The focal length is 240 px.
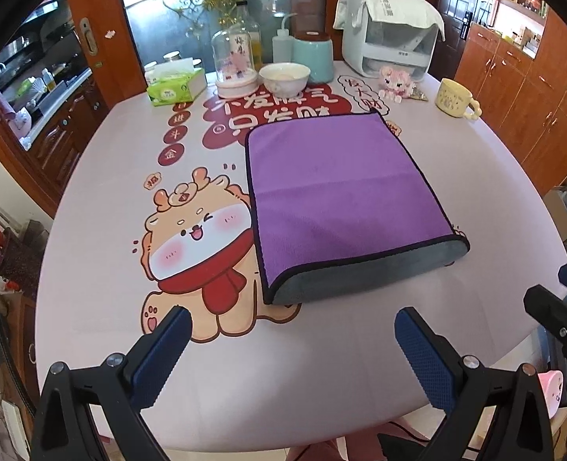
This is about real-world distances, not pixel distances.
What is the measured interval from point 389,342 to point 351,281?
8.8 centimetres

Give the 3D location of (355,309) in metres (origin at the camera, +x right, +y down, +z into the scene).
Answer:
(0.083, 0.091, 0.262)

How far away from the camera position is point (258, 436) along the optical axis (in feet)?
0.625

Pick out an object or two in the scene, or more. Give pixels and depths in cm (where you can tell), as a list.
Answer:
- tissue box (174, 88): 47.9 cm
- pink table (107, 194): 37.5 cm
- glass dome (235, 64)
- teal canister (314, 56): 46.5 cm
- purple towel (340, 190): 34.6 cm
- yellow mug (456, 99): 43.8 cm

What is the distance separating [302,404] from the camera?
8.27 inches

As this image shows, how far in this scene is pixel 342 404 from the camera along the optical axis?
8.12 inches

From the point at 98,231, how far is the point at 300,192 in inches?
13.86

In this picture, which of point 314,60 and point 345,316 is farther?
point 314,60

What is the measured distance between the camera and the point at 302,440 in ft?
0.614

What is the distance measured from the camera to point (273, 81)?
0.444 m

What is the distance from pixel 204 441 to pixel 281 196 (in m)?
0.336

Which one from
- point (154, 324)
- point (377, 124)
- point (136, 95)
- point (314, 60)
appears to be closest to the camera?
point (154, 324)

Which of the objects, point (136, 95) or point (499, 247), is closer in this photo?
point (499, 247)

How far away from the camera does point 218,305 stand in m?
0.269

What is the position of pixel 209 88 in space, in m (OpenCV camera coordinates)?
(-0.203, -0.385, 0.555)

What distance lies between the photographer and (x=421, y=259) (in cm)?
27.3

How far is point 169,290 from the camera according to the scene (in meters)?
0.279

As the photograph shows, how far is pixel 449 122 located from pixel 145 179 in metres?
0.706
